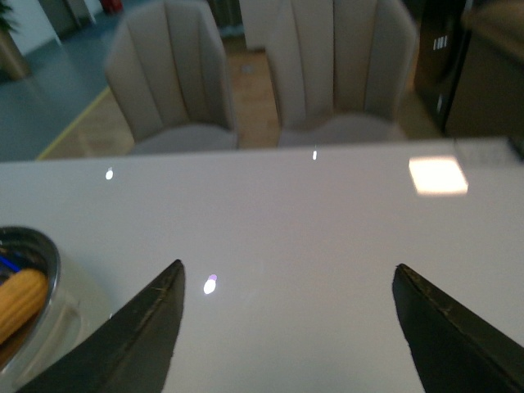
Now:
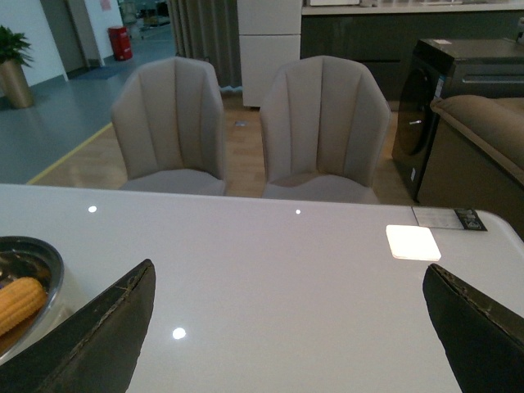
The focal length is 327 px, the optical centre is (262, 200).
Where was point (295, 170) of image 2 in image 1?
[311, 113]
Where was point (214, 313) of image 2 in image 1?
[238, 286]
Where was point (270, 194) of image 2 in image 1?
[286, 142]
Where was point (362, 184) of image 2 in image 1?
[386, 119]
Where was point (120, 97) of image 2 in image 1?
[111, 53]
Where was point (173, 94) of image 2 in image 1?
[167, 42]
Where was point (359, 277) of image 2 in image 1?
[397, 231]
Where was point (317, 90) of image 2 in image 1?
[329, 16]
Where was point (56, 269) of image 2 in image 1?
[52, 258]
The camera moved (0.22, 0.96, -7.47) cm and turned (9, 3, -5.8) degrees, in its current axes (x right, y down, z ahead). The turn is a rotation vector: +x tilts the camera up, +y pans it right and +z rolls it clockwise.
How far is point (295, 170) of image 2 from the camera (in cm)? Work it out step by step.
Same point in image 1: (311, 113)
Lens distortion: small
With the camera's turn undone = (311, 113) rotated by (-9, -3, 5.8) degrees = (298, 171)
Parallax in x = 298 − 295 = 3 px, too small to triangulate
Depth by eye ≈ 129.2 cm
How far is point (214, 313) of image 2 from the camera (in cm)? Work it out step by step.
Same point in image 1: (238, 286)
Lens distortion: small
With the camera's turn undone = (238, 286) rotated by (-9, -3, 5.8) degrees = (207, 340)
Parallax in y = 340 − 313 = 27 px
Pixels from centre = 340 − 200 = 140 px
Depth = (focal length × move down − pixels from centre × move ahead) / parallax = (327 × 0.96 − 140 × (-7.47)) / 27 = (313.92 − (-1045.8)) / 27 = 1359.72 / 27 = 50.4 cm
